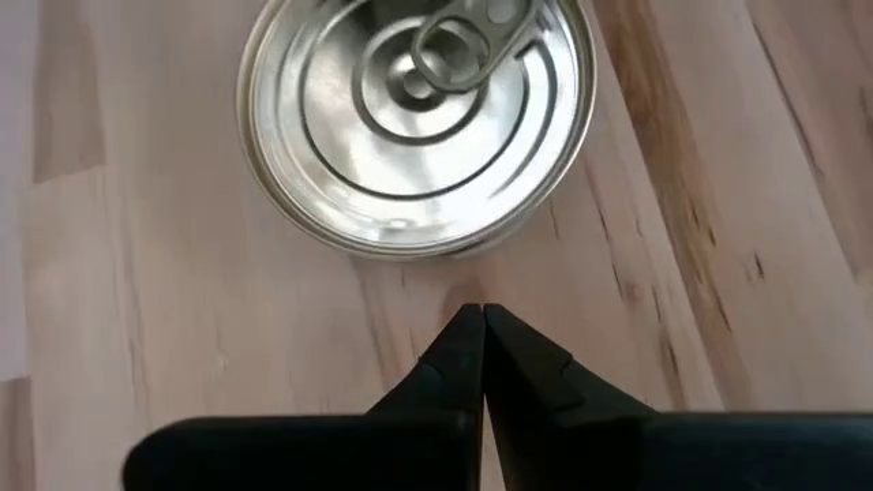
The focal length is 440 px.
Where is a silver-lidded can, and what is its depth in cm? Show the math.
Position in the image: (407, 169)
Endpoints: (240, 129), (585, 129)
Size in the image = 585 - 240 = 345 px
True size ≈ 8.9 cm
Distance from the camera = focal length * true size / size in the image = 440 * 8.9 / 345 = 11.4 cm
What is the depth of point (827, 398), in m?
0.120
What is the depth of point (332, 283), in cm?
14.4
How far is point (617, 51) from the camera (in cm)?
14.2
